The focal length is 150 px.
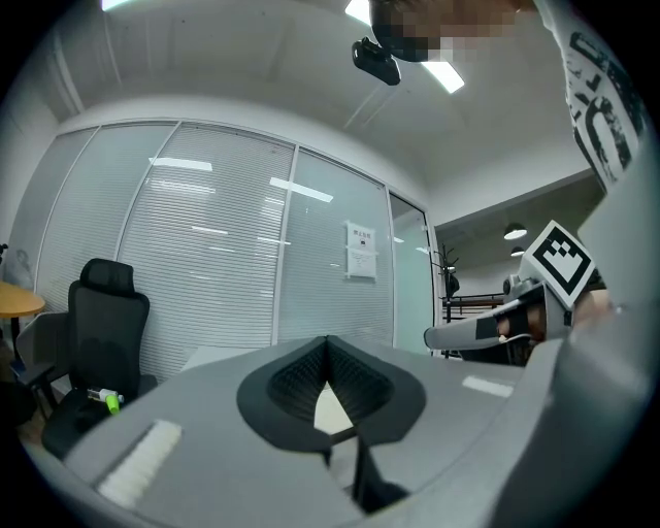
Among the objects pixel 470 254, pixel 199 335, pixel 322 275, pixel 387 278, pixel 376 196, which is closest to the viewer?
pixel 199 335

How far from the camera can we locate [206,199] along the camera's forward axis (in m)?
0.815

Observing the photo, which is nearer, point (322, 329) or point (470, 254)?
point (322, 329)

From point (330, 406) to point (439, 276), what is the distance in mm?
2349

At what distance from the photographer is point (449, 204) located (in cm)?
199.9

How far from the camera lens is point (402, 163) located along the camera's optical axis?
83.94 inches

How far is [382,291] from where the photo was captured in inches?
54.57

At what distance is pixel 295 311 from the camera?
98.6 centimetres

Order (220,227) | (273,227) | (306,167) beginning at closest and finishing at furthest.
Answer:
1. (220,227)
2. (273,227)
3. (306,167)

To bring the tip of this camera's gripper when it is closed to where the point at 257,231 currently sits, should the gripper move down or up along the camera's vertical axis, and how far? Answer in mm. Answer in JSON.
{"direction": "up", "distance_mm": 252}

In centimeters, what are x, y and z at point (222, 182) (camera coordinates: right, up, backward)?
(-72.4, 55.0, -87.6)

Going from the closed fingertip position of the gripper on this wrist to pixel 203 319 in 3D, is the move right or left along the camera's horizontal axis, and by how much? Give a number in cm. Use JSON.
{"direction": "left", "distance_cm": 71.0}

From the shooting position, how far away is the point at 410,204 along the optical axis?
2.024 metres

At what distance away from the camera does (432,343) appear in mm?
129

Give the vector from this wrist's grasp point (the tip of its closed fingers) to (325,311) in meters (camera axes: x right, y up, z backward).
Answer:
(-0.027, -0.306, -0.976)

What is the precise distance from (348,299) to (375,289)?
320 mm

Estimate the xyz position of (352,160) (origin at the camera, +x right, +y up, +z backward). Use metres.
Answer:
(0.269, 1.137, -1.542)

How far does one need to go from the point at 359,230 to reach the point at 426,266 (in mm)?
1309

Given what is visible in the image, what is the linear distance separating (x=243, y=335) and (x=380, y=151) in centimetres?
260.1

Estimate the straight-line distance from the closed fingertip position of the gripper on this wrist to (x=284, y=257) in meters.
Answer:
0.960

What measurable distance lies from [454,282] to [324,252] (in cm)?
178.7

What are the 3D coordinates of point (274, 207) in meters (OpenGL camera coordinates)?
(-0.375, 0.384, -1.032)

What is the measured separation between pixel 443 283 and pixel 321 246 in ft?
6.557

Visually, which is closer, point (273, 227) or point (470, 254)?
point (273, 227)

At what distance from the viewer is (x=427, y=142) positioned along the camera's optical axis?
2.005m

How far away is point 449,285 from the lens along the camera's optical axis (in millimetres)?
1724

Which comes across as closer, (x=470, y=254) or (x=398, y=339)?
(x=398, y=339)
